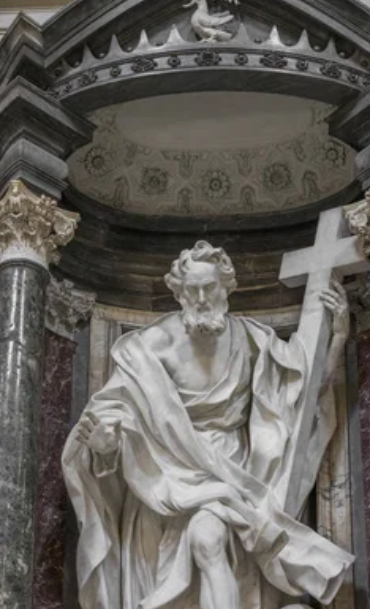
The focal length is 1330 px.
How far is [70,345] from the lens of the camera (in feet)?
24.1

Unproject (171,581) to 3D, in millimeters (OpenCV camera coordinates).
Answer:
(-65, 1322, 6296)

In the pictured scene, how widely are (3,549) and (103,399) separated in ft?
3.24

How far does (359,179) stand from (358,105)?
378mm

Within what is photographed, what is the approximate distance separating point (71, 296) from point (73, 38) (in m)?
1.41

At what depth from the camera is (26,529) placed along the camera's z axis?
6109mm

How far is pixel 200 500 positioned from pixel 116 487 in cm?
54

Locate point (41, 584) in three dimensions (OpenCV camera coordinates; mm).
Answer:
(-716, 1399, 6600)

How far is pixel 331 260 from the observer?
7.01 metres

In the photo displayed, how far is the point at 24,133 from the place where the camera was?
22.6ft

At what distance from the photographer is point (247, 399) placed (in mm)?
6917

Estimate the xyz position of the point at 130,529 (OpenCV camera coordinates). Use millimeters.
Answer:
(-276, 1132, 6665)

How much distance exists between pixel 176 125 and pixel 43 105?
3.21 ft

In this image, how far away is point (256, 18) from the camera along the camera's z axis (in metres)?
7.00

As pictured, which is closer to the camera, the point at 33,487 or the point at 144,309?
the point at 33,487

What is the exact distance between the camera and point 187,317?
22.6 ft

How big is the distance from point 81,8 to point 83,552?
110 inches

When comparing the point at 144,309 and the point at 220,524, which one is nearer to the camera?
the point at 220,524

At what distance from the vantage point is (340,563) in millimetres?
6322

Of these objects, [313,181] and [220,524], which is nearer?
[220,524]

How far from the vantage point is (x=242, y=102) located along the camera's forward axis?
7431 mm
